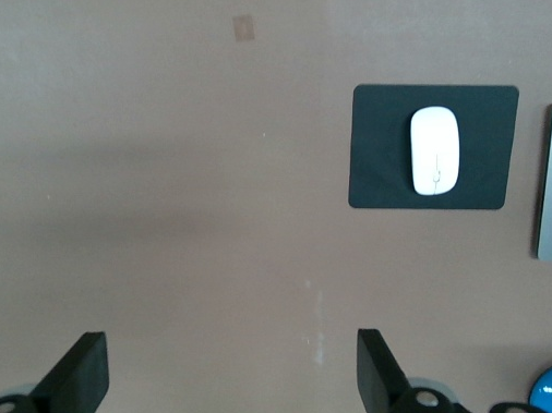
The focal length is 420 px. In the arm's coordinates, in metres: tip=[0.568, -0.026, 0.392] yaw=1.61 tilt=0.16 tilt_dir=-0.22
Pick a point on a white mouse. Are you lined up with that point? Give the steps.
White mouse: at (433, 124)
Going straight down, the gripper lands at: (265, 152)
Offset right in the picture ≈ 0.211 m
Offset up in the picture ≈ 0.035 m
Picture right, in the arm's axes = (cos(yaw), sin(yaw)) = (cos(1.61), sin(1.61)) = (-0.039, 0.999)
Picture up, in the arm's axes = (-sin(yaw), cos(yaw)) = (-0.999, -0.039)
Move = offset right * picture right + offset up * picture up = 0.211 * (-0.039, 0.999) + 0.035 * (-0.999, -0.039) = (-0.043, 0.209) m
Goal = tip + move = (0.568, -0.026) + (-0.043, 0.209) = (0.525, 0.183) m
Length of the move = sqrt((-0.043)^2 + 0.209^2) = 0.213 m
Lined up (within 0.02 m)? 0.213 >= 0.02, so no
